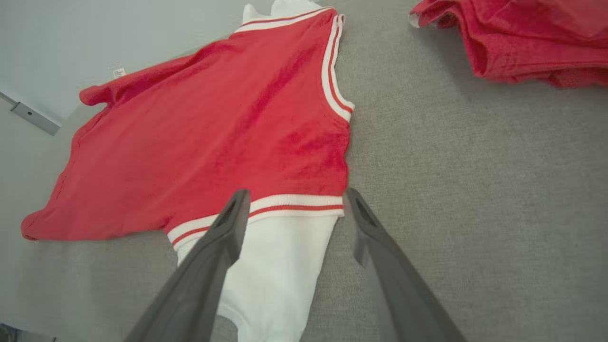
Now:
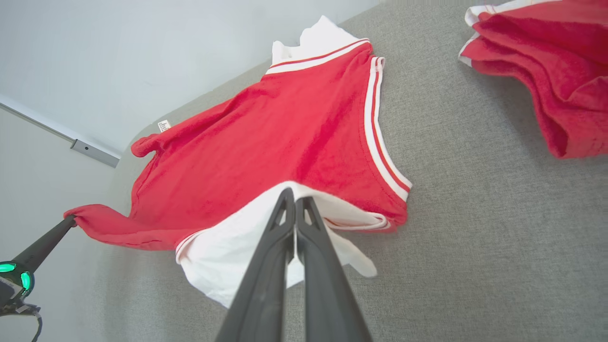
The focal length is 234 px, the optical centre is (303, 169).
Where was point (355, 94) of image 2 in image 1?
[315, 46]
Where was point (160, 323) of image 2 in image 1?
[83, 272]
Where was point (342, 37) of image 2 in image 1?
[310, 5]
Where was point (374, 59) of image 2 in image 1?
[336, 16]
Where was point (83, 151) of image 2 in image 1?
[25, 116]
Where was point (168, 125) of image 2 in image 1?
[124, 73]
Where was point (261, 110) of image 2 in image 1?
[225, 63]
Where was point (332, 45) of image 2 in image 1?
[300, 9]
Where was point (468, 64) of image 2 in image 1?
[416, 25]
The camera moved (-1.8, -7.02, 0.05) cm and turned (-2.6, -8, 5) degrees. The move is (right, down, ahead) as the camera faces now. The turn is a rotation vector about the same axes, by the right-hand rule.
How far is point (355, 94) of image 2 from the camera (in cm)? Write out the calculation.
Match in image 1: (315, 46)
Lens distortion: small
With the camera's turn undone = (315, 46) rotated by (2.6, 8, -5) degrees = (337, 28)
Parallax in y = 28 - 94 = -66 px
Pixels from centre = 28 - 169 = -141 px
Depth = (focal length × move down - pixels from centre × move ahead) / parallax = (234 × (-7.02) - (-141) × 0.05) / (-66) = (-1642.68 - (-7.05)) / (-66) = -1635.63 / (-66) = 24.8 cm
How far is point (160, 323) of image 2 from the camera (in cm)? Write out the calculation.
Match in image 1: (83, 272)
Lens distortion: too large to triangulate
Depth by eye ≈ 28.2 cm
